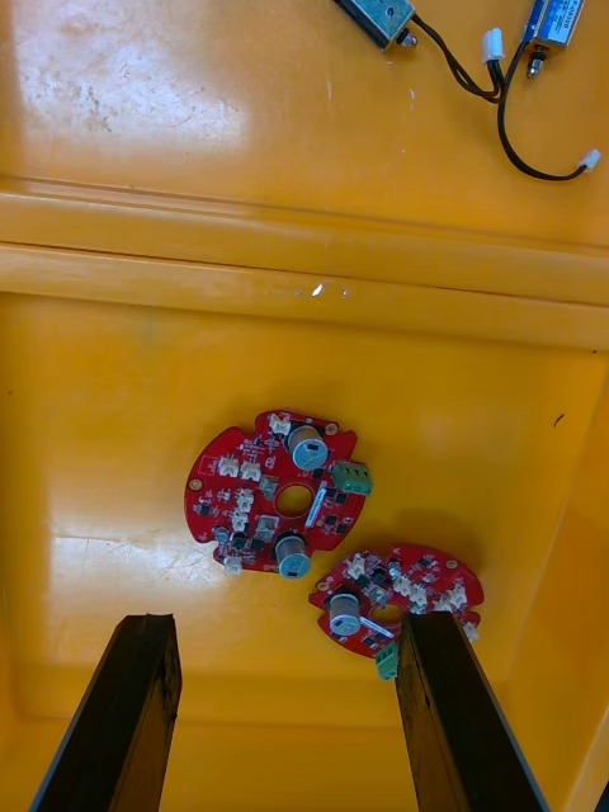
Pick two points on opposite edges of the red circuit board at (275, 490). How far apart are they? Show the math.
True size ~ 7.4 cm
Endpoints: (185, 504), (333, 482)
Apparent size = sqrt((333 - 185)**2 + (504 - 482)**2) = 150 px
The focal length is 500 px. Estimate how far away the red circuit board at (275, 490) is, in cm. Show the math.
Depth = focal length * true size / apparent size = 500 * 7.4 / 150 = 24.7 cm
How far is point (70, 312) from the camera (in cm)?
21.8
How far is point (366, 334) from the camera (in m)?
0.228
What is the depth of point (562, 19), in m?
0.181
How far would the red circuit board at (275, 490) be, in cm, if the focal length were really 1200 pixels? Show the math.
Depth = focal length * true size / apparent size = 1200 * 7.4 / 150 = 59.2 cm
